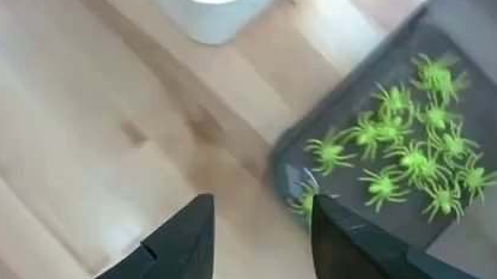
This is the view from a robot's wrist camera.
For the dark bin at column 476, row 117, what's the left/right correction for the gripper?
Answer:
About 16.2 cm right, I think.
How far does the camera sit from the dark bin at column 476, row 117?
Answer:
Looks like 27.7 cm.
